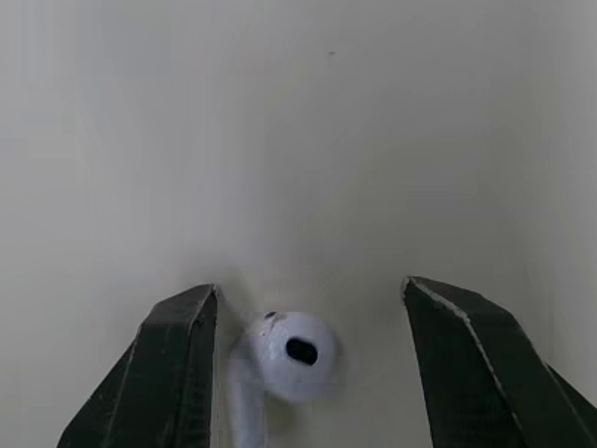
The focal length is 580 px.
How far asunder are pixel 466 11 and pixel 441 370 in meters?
0.055

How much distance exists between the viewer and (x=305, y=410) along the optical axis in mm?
101

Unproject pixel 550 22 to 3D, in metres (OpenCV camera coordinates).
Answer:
(0.040, -0.032, 0.093)

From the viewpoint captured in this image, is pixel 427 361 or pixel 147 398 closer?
pixel 147 398

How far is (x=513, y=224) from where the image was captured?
0.100 m

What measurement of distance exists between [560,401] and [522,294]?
38mm

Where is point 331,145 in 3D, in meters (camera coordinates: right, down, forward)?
(0.005, -0.013, 0.096)

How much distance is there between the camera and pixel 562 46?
0.094m

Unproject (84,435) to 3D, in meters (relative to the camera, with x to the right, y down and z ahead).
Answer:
(-0.024, 0.024, 0.062)

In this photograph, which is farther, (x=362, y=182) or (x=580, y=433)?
(x=362, y=182)

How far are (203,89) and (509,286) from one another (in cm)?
6.2

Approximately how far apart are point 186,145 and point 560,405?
0.214ft

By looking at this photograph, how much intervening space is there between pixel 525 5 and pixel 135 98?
0.208ft

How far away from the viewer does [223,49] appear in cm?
9.1

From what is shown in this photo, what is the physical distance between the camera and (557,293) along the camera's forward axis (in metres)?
0.103

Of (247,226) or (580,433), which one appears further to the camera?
(247,226)

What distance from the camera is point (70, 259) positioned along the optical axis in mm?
97

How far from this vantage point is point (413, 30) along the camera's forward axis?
9.2 cm

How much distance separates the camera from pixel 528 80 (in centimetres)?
9.5

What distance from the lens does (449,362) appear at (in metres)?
0.079

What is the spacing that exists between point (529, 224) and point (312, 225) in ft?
0.122
